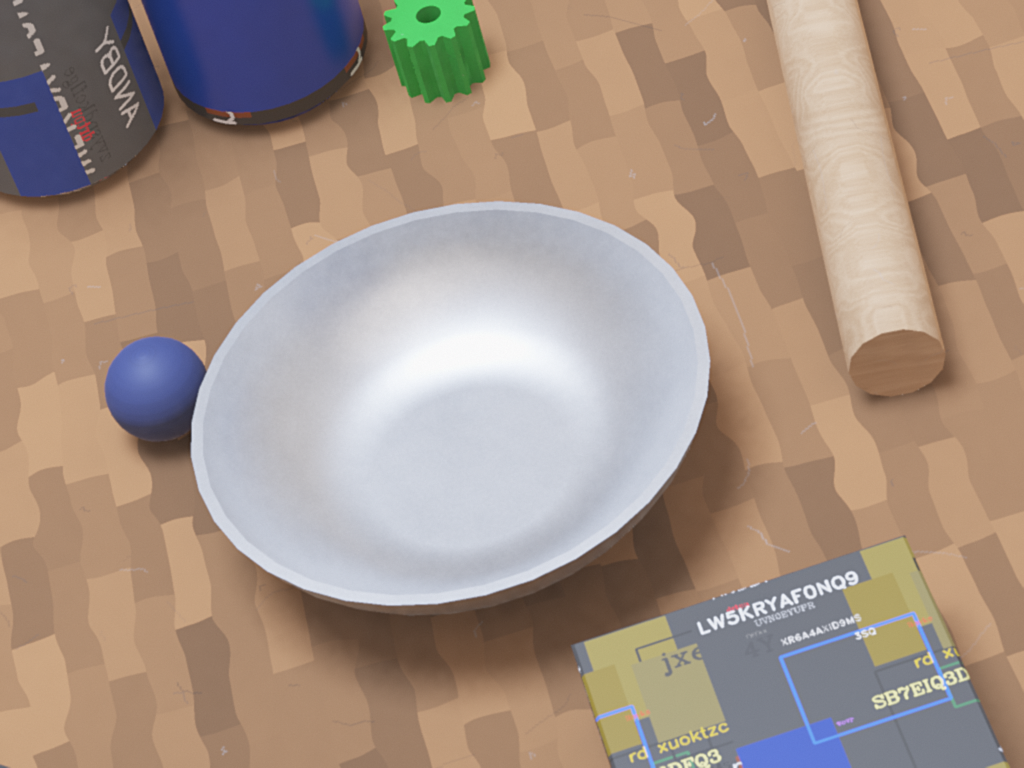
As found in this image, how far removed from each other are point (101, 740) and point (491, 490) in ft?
0.387

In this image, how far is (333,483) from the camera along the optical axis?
2.663 feet

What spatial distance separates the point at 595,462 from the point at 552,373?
0.035 m

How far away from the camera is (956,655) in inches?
27.66

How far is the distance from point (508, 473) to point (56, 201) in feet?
0.624

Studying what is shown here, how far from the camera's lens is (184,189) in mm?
906

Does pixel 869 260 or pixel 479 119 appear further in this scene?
pixel 479 119

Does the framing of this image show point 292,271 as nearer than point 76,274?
Yes

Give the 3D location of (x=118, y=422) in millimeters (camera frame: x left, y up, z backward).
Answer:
(105, -10, -830)

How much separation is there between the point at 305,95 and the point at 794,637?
0.269 m

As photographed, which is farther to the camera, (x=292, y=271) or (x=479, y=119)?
(x=479, y=119)

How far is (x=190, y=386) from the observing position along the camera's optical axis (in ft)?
2.703

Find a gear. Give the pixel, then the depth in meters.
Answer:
(436, 47), 0.892 meters

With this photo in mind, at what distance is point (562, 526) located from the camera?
0.787 metres

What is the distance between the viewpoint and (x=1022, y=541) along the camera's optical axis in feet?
2.491

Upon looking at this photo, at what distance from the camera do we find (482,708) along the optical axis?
0.759 m

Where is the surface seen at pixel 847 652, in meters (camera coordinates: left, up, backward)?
(-0.077, -0.061, -0.709)

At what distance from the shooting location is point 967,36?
88.1 cm
